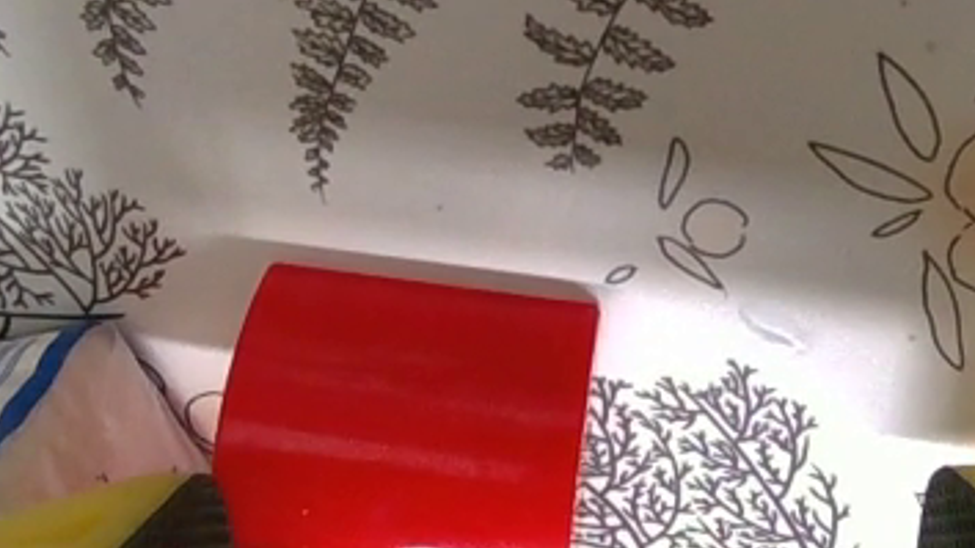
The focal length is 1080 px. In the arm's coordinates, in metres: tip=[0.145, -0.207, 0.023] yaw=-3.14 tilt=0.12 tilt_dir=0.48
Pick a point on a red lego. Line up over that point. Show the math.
Red lego: pixel (406, 414)
Where the gripper would land: (572, 518)
Error right in the image: about -0.014 m
Error up in the image: about 0.010 m
Image right, in the arm's axes = (cos(yaw), sin(yaw)) = (cos(-3.14), sin(-3.14)) = (-1.000, -0.002)
Image up, in the arm's axes = (-sin(yaw), cos(yaw)) = (0.002, -1.000)
Move = error right * image right + error up * image up = -0.014 * (-1.000, -0.002) + 0.010 * (0.002, -1.000) = (0.014, -0.010) m
Target = tip + move = (0.145, -0.207) + (0.014, -0.010) = (0.159, -0.217) m
Length of the move = sqrt(0.014^2 + (-0.010)^2) = 0.017 m
Already lined up (within 0.02 m)? 0.017 < 0.02, so yes
